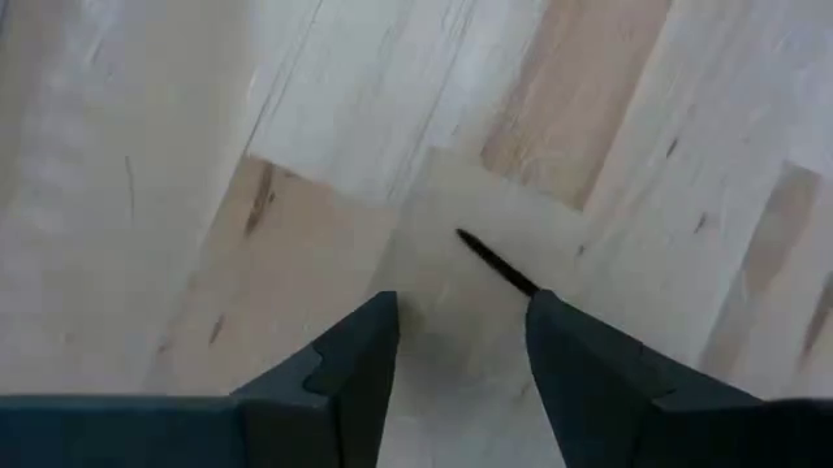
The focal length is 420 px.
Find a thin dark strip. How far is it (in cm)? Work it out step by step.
Location: (495, 264)
Edges: (455, 230), (534, 293)
Apparent span = √((534 − 455)² + (293 − 230)²) = 101 px
Actual span ≈ 2.4 cm
Depth = focal length × actual span / apparent span = 420 × 2.4 / 101 = 10.0 cm
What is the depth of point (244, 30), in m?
0.099
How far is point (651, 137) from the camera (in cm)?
10.1
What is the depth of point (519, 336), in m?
0.101
